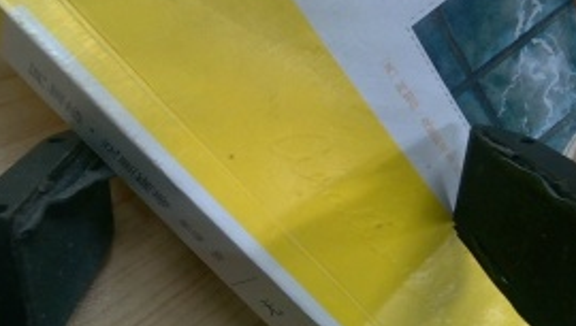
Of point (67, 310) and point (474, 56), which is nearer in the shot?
point (67, 310)

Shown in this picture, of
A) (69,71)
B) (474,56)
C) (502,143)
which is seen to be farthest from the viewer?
(474,56)

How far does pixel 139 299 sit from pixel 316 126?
0.171 ft

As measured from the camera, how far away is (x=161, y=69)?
81mm

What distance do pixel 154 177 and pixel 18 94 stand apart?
2.14 inches

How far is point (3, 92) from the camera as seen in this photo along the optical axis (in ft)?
0.326

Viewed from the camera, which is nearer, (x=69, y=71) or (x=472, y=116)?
(x=69, y=71)

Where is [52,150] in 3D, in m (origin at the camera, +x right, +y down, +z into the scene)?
(-0.039, -0.002, 0.073)

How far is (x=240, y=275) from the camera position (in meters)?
0.076

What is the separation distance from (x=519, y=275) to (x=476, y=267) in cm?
2.9

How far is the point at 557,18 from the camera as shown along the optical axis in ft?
0.413

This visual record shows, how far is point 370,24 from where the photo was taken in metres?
0.104

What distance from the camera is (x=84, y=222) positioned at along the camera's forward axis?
7.4 cm

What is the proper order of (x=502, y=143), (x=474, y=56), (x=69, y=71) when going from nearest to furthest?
(x=69, y=71) < (x=502, y=143) < (x=474, y=56)

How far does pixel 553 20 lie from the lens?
0.125m

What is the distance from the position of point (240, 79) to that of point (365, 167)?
0.107ft

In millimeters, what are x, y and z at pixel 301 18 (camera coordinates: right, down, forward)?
(3, -30, 97)

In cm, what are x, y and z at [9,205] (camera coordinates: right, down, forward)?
(-3.7, 0.6, 5.9)

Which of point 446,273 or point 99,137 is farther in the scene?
point 446,273

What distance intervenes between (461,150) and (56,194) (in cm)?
8.8

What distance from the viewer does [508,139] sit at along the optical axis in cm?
8.8

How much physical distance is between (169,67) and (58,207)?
31 mm

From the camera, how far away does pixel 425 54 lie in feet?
0.358
